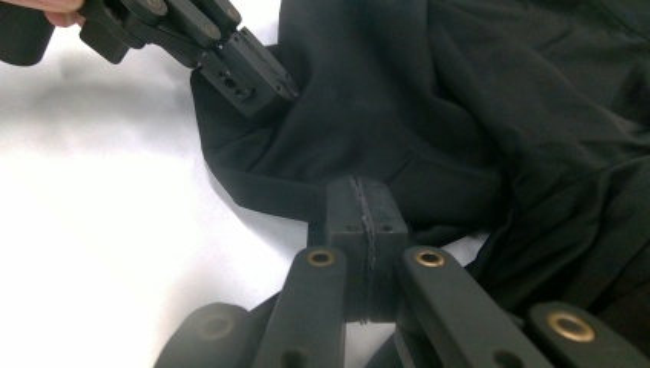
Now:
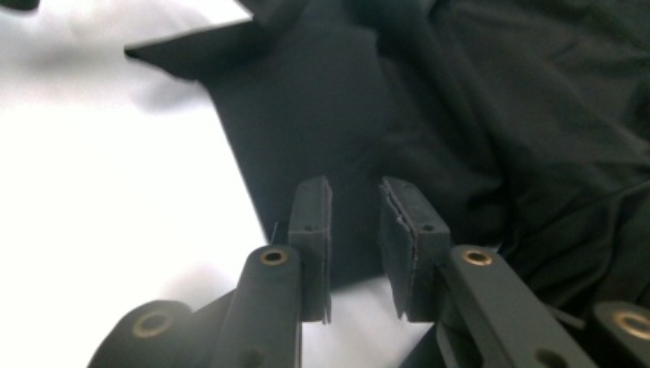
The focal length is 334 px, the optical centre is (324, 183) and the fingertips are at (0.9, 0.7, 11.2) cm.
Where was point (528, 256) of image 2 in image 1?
[521, 234]
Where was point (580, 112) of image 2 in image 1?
[566, 95]
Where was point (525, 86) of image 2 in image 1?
[513, 72]
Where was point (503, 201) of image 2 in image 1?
[498, 184]
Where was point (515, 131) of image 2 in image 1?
[504, 114]
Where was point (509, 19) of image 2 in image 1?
[503, 9]
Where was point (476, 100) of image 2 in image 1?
[463, 88]
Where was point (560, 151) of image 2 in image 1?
[545, 131]
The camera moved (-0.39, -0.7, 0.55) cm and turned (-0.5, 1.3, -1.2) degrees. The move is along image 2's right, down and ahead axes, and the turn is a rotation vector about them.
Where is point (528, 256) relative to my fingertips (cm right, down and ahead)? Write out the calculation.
Same point in image 1: (521, 234)
Lens distortion: small
With the camera's turn undone = (521, 234) rotated by (0.5, -1.3, 1.2) degrees = (510, 234)
Parallax in y = 234 - 256 = -22 px
Pixels from centre = 234 - 183 = 51 px
Depth = (focal length * move down - pixels from centre * move ahead) / parallax = (334 * (-0.7) - 51 * 0.55) / (-22) = (-233.8 - 28.05) / (-22) = -261.85 / (-22) = 11.9 cm
Right of the camera = (x - centre x) * depth / focal length = (528 - 324) * 11.9 / 334 = 7.3 cm
Down from the camera = (y - centre y) * depth / focal length = (256 - 183) * 11.9 / 334 = 2.6 cm
Offset = (right, down, depth) - fingertips = (7.3, 2.6, 11.9) - (0.9, 0.7, 11.2) = (6.4, 1.9, 0.7) cm
Would the fingertips close on that exact spot? no
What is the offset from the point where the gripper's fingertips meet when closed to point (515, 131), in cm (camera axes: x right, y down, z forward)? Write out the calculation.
Same point in image 1: (504, 114)
Lens distortion: small
With the camera's turn undone = (504, 114) rotated by (0.5, -1.3, 1.2) degrees = (496, 115)
Parallax in x = 496 - 515 = -19 px
Pixels from centre = 496 - 324 = 172 px
Depth = (focal length * move right - pixels from centre * move ahead) / parallax = (334 * (-0.39) - 172 * 0.55) / (-19) = (-130.26 - 94.6) / (-19) = -224.86 / (-19) = 11.8 cm
Right of the camera = (x - centre x) * depth / focal length = (515 - 324) * 11.8 / 334 = 6.7 cm
Down from the camera = (y - centre y) * depth / focal length = (131 - 183) * 11.8 / 334 = -1.8 cm
Offset = (right, down, depth) - fingertips = (6.7, -1.8, 11.8) - (0.9, 0.7, 11.2) = (5.8, -2.5, 0.6) cm
Would the fingertips close on that exact spot? no
